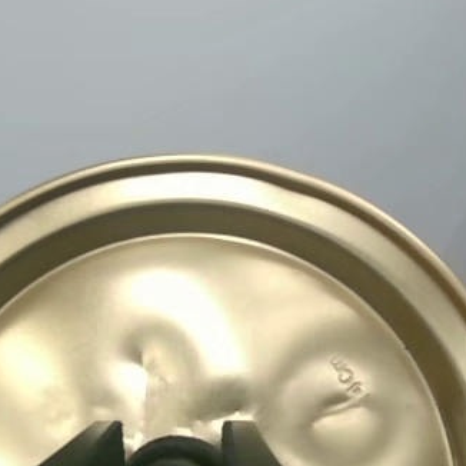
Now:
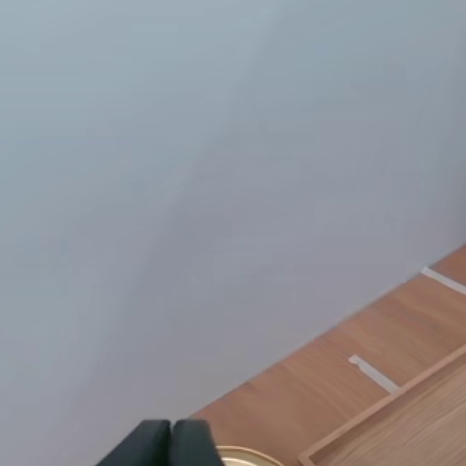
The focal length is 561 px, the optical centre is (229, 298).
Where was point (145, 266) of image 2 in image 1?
out of view
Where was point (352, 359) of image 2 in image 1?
out of view
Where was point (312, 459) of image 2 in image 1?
out of view
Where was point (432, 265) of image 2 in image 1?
out of view
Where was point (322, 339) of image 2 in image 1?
out of view
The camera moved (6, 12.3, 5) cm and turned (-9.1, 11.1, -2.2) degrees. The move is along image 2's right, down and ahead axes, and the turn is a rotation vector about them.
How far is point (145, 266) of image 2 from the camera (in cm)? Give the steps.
In image 1: out of view, so can't triangulate
Depth ≈ 52.3 cm
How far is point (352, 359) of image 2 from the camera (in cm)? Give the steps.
In image 1: out of view, so can't triangulate
Depth ≈ 62.1 cm
